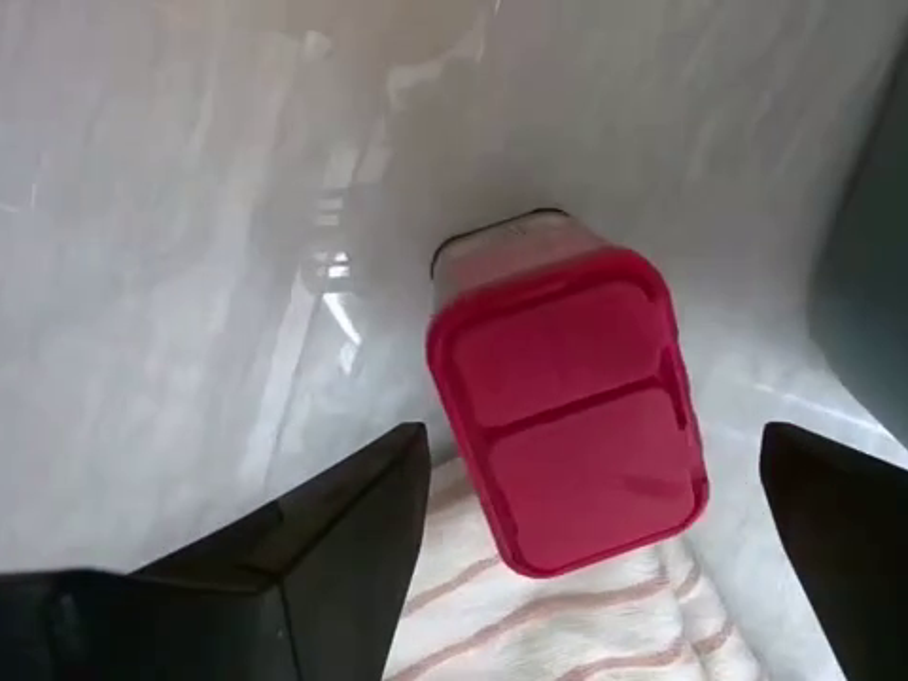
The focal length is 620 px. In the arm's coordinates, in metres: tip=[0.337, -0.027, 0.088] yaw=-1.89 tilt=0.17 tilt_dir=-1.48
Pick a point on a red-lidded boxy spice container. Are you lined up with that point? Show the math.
Red-lidded boxy spice container: pixel (568, 409)
Going straight down, the gripper lands at: (595, 431)
Gap right in the image ≈ -0.006 m
Gap up in the image ≈ 0.004 m
Image right, in the arm's axes = (cos(yaw), sin(yaw)) = (cos(-1.89), sin(-1.89)) = (-0.314, -0.949)
Image up, in the arm's axes = (-sin(yaw), cos(yaw)) = (0.949, -0.314)
Move = gap right × image right + gap up × image up = -0.006 × (-0.314, -0.949) + 0.004 × (0.949, -0.314) = (0.006, 0.004) m
Target = tip + move = (0.337, -0.027) + (0.006, 0.004) = (0.343, -0.023) m
Distance to move = √(0.006² + 0.004²) = 0.007 m
Lined up (within 0.02 m)? 0.007 < 0.02, so yes
